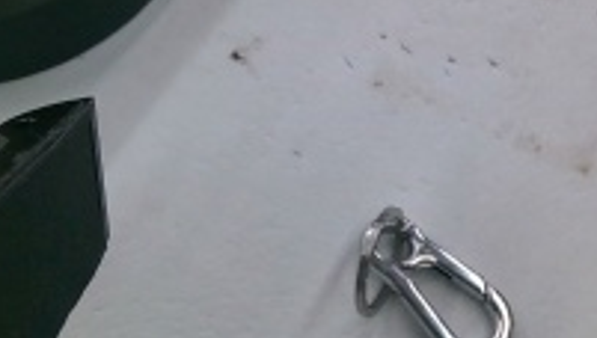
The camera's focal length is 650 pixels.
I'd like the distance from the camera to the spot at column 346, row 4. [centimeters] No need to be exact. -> Close to 23 centimeters.
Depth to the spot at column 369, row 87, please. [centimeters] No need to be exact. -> Maybe 22 centimeters.
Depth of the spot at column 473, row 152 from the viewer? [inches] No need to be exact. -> It's about 8 inches away.
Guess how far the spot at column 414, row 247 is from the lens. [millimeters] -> It's 185 millimeters away.
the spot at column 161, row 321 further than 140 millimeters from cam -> Yes.
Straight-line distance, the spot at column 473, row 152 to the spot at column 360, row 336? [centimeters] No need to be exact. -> About 7 centimeters.
